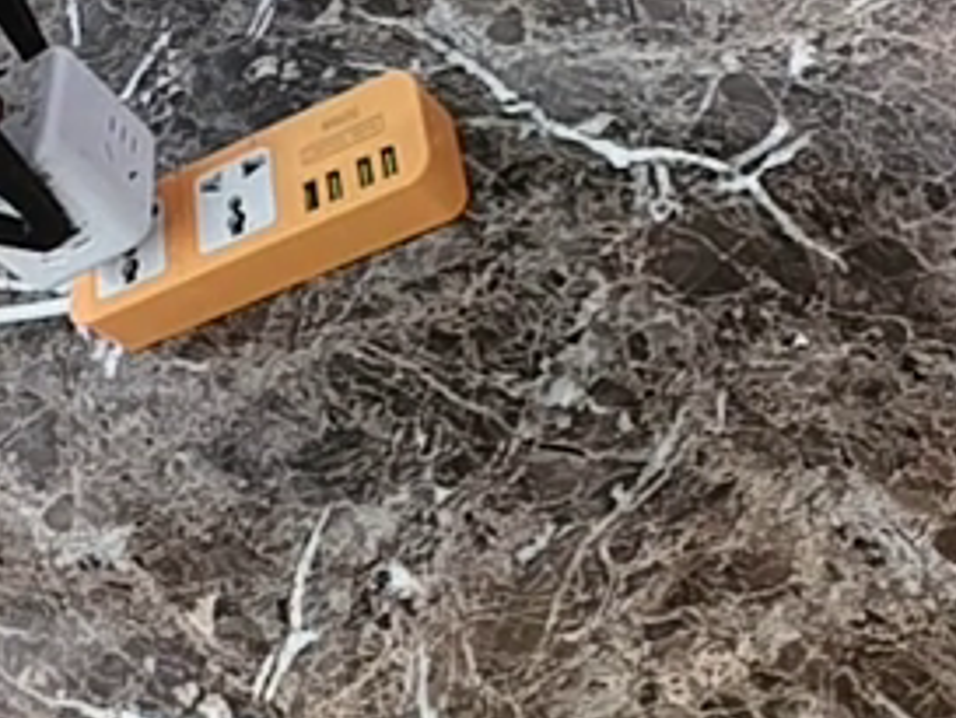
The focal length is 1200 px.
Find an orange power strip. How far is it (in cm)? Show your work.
Location: (348, 180)
Endpoints: (234, 149), (290, 285)
Apparent size = √((290 - 234)² + (285 - 149)²) = 147 px
True size ≈ 5.5 cm
Depth = focal length × true size / apparent size = 1200 × 5.5 / 147 = 44.9 cm
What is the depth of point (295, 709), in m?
0.37
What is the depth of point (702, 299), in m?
0.38
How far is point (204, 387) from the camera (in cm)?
43.5
